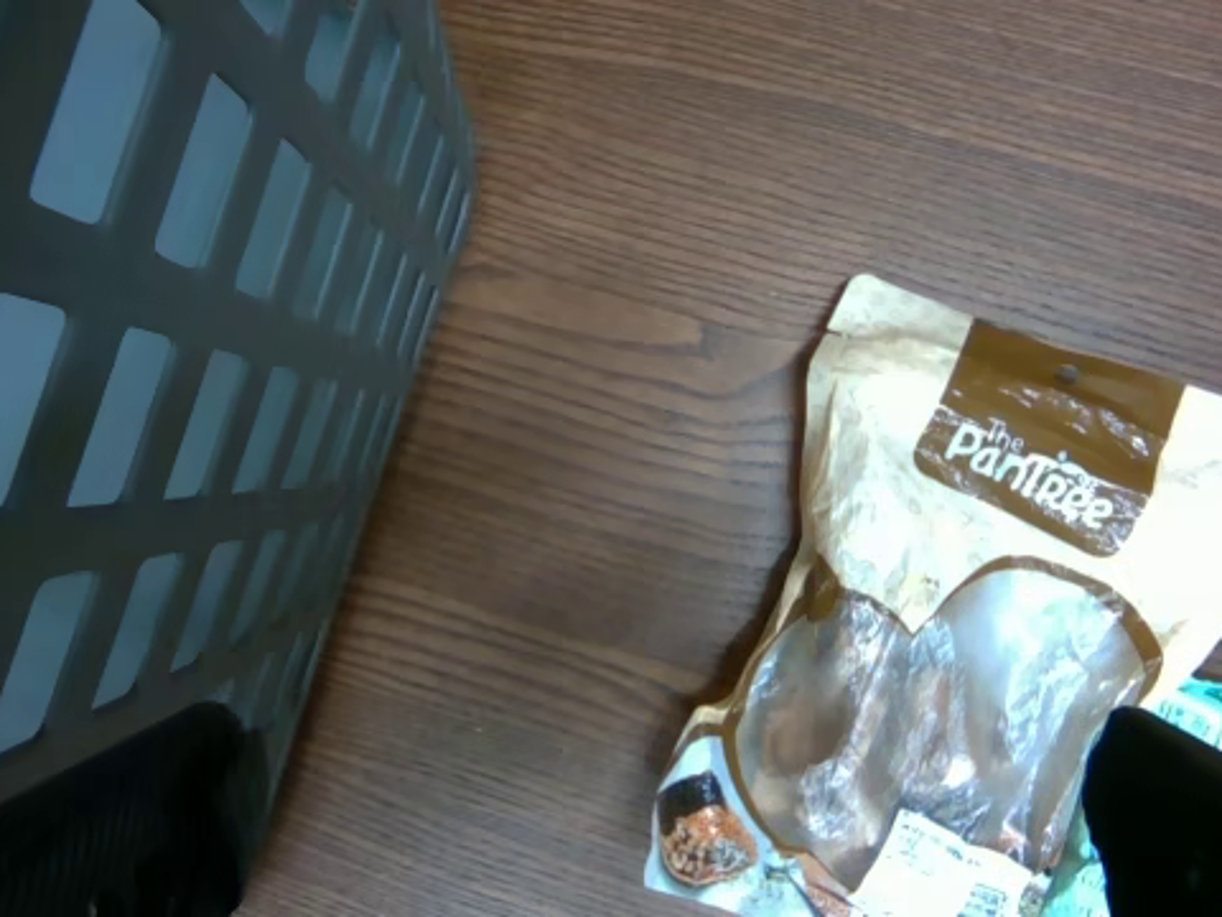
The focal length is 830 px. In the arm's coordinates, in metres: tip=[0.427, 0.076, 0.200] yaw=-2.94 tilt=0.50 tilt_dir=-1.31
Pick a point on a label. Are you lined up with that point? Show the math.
Label: pixel (1042, 441)
Where the gripper would land: (661, 580)
Gap right in the picture ≈ 0.120 m
Gap up in the picture ≈ 0.048 m
Picture right, in the arm's axes = (cos(yaw), sin(yaw)) = (cos(-2.94), sin(-2.94)) = (-0.980, -0.200)
Picture up, in the arm's axes = (-sin(yaw), cos(yaw)) = (0.200, -0.980)
Move = gap right * picture right + gap up * picture up = 0.120 * (-0.980, -0.200) + 0.048 * (0.200, -0.980) = (-0.108, -0.071) m
New position = tip + move = (0.427, 0.076) + (-0.108, -0.071) = (0.319, 0.005) m
Length of the move = sqrt((-0.108)^2 + (-0.071)^2) = 0.129 m
Lined up (within 0.02 m)? 0.129 >= 0.02, so no
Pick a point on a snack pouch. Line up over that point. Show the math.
Snack pouch: pixel (1055, 500)
Where the gripper would land: (661, 580)
Gap right in the picture ≈ 0.123 m
Gap up in the picture ≈ 0.030 m
Picture right, in the arm's axes = (cos(yaw), sin(yaw)) = (cos(-2.94), sin(-2.94)) = (-0.980, -0.200)
Picture up, in the arm's axes = (-sin(yaw), cos(yaw)) = (0.200, -0.980)
Move = gap right * picture right + gap up * picture up = 0.123 * (-0.980, -0.200) + 0.030 * (0.200, -0.980) = (-0.115, -0.054) m
New position = tip + move = (0.427, 0.076) + (-0.115, -0.054) = (0.312, 0.022) m
Length of the move = sqrt((-0.115)^2 + (-0.054)^2) = 0.127 m
Lined up already (within 0.02 m)? 0.127 >= 0.02, so no
